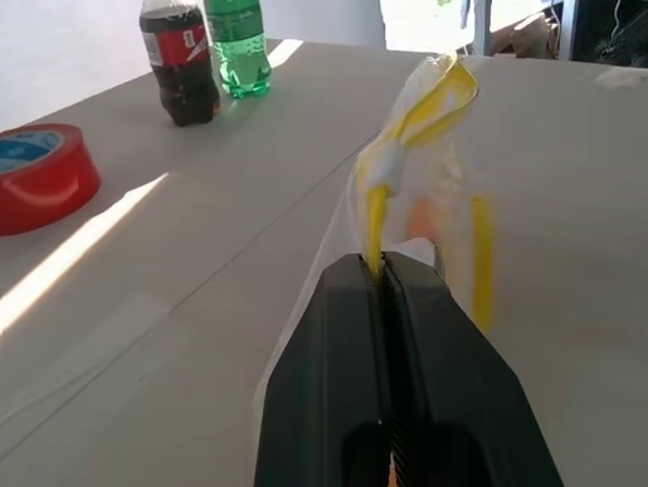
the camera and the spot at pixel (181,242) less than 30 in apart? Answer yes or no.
Yes
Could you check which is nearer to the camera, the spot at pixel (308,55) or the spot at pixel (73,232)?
The spot at pixel (73,232)
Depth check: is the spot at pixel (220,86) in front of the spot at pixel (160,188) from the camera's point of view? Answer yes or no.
No
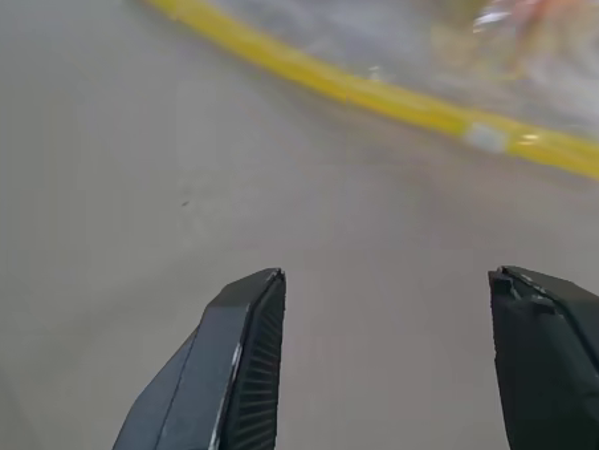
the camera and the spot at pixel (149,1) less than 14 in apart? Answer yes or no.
Yes
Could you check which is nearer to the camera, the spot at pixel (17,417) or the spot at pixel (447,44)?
The spot at pixel (17,417)
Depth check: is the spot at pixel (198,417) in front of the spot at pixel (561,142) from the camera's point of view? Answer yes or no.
Yes
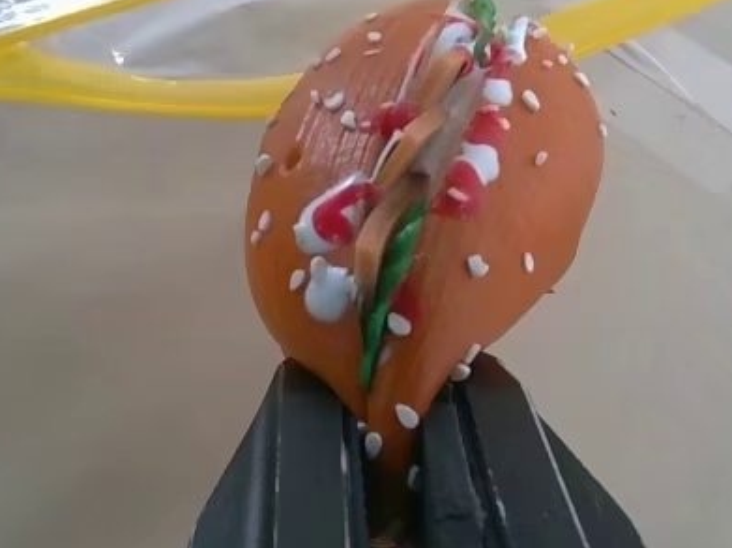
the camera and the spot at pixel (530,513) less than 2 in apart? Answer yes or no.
No
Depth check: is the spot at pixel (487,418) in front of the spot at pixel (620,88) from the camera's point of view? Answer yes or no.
Yes
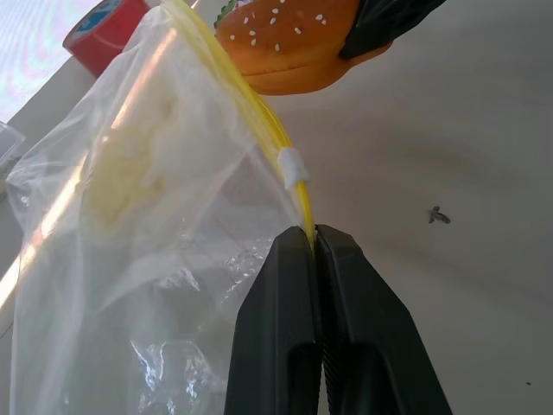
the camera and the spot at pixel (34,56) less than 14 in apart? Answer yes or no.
No
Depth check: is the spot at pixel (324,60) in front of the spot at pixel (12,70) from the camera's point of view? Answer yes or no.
Yes
